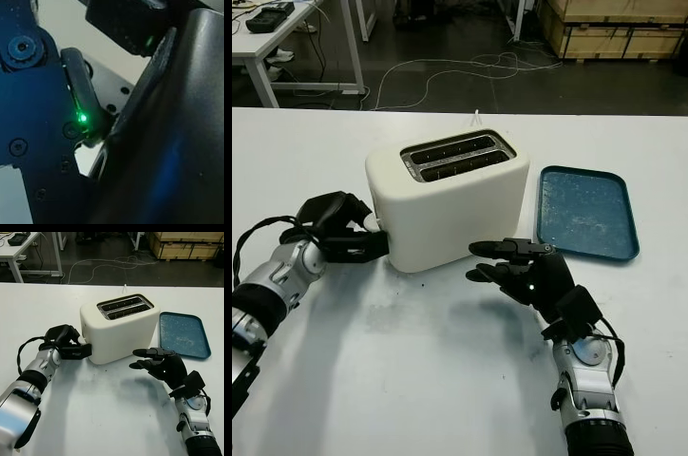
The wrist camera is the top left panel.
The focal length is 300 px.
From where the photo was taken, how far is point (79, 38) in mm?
208

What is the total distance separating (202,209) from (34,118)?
0.042 metres

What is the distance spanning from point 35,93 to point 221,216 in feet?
0.154

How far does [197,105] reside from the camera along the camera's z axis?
56 mm

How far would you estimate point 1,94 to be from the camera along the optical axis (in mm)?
71

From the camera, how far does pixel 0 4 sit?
0.235 feet

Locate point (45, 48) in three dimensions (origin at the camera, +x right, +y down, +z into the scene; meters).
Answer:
(-0.017, -0.016, 0.074)

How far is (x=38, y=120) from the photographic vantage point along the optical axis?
72 millimetres

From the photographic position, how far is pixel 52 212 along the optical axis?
7.2cm

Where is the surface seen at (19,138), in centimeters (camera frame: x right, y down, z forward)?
(-2.2, 0.6, 7.2)

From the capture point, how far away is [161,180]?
51 millimetres

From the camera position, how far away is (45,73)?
0.072 m

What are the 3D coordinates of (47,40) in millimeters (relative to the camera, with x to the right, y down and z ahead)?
(-17, -18, 74)

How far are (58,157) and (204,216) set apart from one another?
36mm

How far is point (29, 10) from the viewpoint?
73 millimetres

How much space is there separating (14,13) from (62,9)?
134 mm
